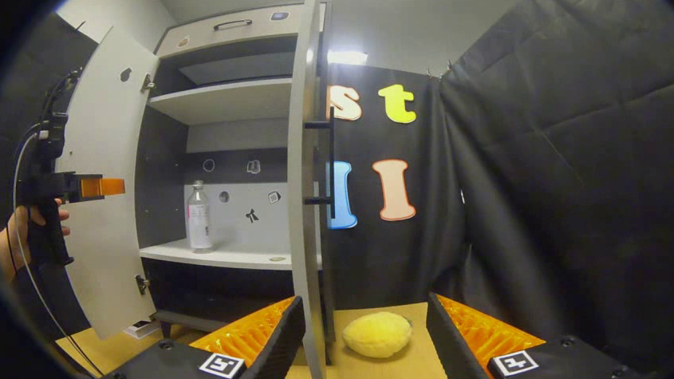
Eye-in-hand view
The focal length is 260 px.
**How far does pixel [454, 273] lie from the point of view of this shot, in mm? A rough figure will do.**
1080

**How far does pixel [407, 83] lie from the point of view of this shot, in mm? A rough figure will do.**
1312

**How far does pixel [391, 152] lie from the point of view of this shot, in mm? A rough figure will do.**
1181

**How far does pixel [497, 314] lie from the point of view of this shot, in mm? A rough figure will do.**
786

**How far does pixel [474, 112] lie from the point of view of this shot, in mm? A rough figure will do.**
1003

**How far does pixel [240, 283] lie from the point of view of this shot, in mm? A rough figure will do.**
764

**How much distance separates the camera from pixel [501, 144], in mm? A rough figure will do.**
840

